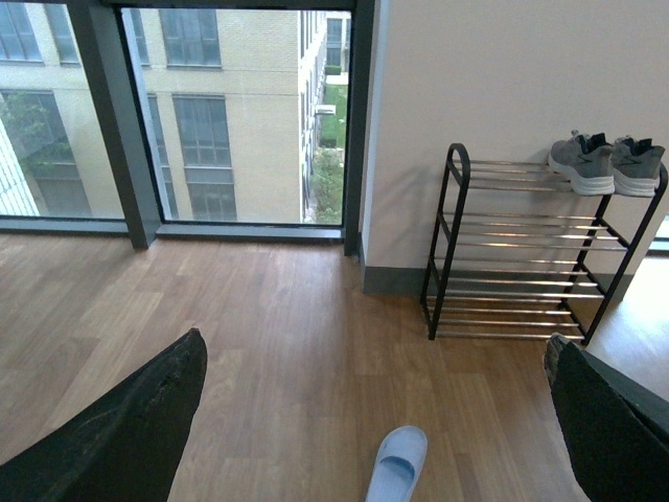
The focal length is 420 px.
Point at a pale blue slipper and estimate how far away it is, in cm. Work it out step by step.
Pixel: (398, 465)
Endpoints: (375, 460), (420, 471)
Size in the image = √((420 - 375)² + (471 - 460)²) = 46 px
True size ≈ 8.8 cm
Depth = focal length · true size / size in the image = 420 · 8.8 / 46 = 80.3 cm
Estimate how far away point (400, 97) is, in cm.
99.1
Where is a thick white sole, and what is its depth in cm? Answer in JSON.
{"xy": [635, 187], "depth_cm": 83.8}
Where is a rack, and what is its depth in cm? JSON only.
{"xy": [537, 305], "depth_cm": 122.0}
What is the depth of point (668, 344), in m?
1.092
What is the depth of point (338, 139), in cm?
146.2
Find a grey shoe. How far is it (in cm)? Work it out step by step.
Pixel: (579, 157)
Endpoints: (581, 135), (581, 195)
Size in the image = 195 - 135 = 60 px
True size ≈ 12.8 cm
Depth = focal length · true size / size in the image = 420 · 12.8 / 60 = 89.6 cm
